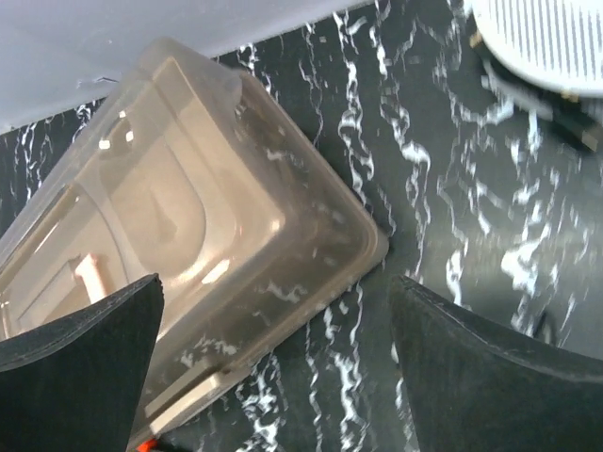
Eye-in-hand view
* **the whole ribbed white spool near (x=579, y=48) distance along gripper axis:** 19 centimetres
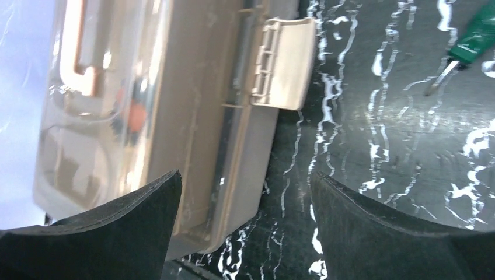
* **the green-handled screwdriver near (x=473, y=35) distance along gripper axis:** 14 centimetres
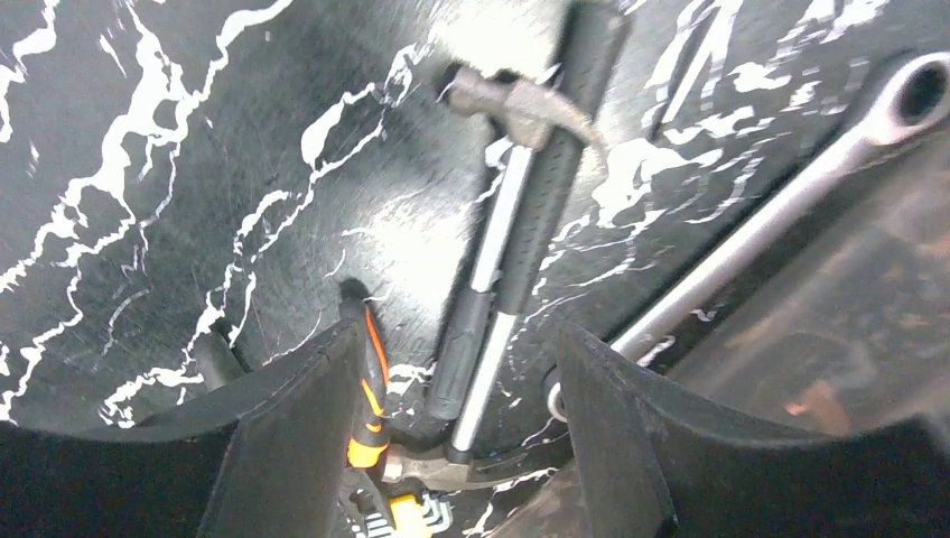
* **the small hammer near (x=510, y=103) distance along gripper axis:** 8 centimetres
